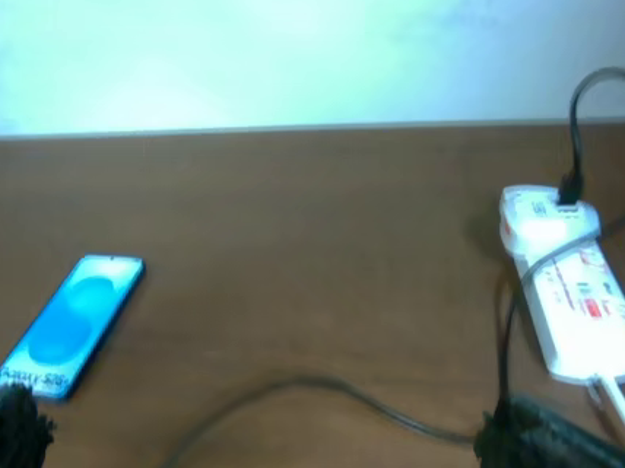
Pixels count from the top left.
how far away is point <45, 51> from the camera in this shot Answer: roughly 62.8 cm
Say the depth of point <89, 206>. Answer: roughly 56.0 cm
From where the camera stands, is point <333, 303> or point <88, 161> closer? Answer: point <333, 303>
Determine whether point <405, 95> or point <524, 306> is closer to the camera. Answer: point <524, 306>
